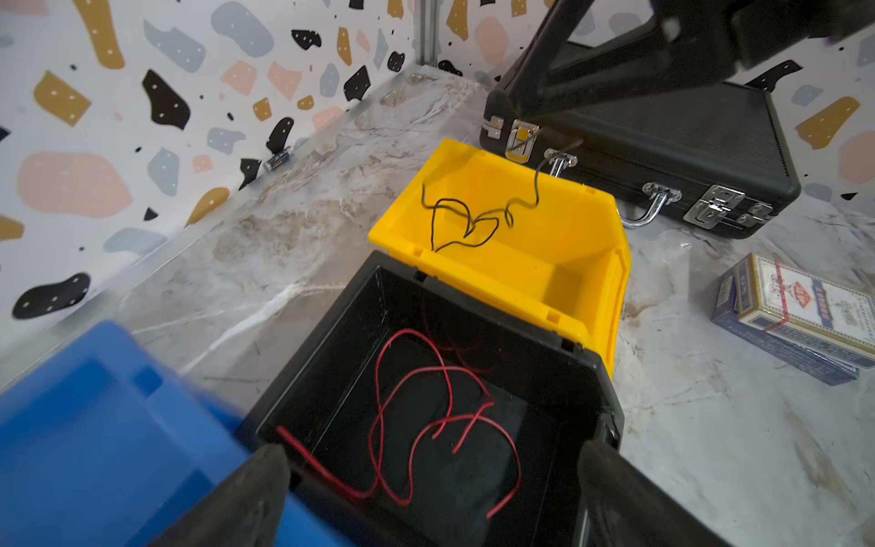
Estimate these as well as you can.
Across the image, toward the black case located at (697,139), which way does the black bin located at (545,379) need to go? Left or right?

Right

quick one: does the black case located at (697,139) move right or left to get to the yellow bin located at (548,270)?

Left

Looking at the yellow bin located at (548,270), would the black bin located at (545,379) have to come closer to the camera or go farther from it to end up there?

Farther

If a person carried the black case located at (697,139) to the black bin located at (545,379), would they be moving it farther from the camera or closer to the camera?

Closer

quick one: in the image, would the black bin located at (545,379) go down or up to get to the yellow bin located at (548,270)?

Up

